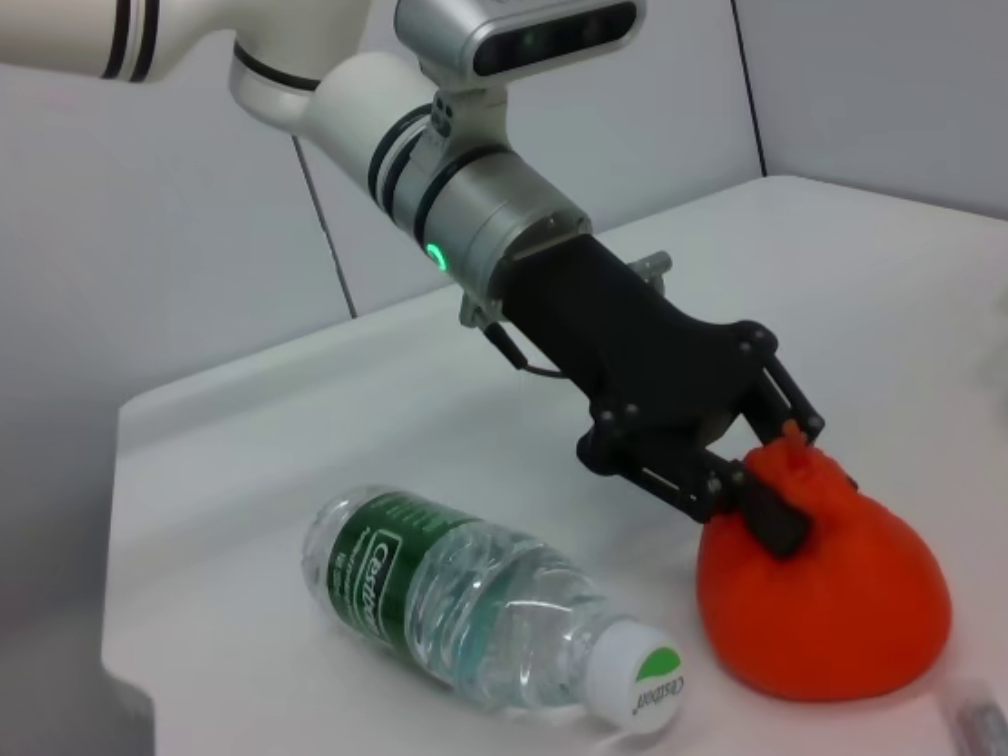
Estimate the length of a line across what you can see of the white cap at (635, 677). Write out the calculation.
Actual size ≈ 3.2 cm
Endpoints: (588, 661), (682, 693)
Size in the image = √((682 − 588)² + (693 − 661)²) = 99 px
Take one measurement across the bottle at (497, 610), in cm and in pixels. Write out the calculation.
Actual size ≈ 5.8 cm
Endpoints: (453, 685), (540, 540)
Size in the image = √((540 − 453)² + (685 − 540)²) = 169 px
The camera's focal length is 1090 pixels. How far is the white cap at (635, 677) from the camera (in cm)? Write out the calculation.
Distance from the camera = focal length × actual size / size in the image = 1090 × 3.2 / 99 = 35.2 cm
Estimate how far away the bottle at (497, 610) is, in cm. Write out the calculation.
Distance from the camera = focal length × actual size / size in the image = 1090 × 5.8 / 169 = 37.4 cm
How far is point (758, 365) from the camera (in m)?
0.40
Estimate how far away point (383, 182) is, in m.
0.47
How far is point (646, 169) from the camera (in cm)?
97.5
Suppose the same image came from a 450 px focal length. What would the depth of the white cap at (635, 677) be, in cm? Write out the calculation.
Distance from the camera = focal length × actual size / size in the image = 450 × 3.2 / 99 = 14.5 cm
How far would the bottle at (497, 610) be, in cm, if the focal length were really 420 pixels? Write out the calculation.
Distance from the camera = focal length × actual size / size in the image = 420 × 5.8 / 169 = 14.4 cm
